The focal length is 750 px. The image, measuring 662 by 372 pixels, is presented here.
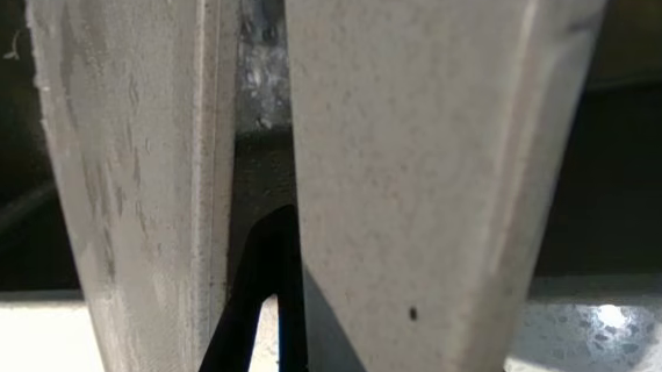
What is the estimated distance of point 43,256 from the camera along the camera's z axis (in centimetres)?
49.0

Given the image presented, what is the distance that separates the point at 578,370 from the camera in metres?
0.265

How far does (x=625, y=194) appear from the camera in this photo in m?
0.311

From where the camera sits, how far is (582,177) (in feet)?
1.105

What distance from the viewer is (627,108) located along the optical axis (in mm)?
392

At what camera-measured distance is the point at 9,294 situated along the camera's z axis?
416 millimetres

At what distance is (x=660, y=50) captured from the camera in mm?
410

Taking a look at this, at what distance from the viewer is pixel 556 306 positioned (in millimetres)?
260

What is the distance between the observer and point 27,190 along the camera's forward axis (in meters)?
0.575
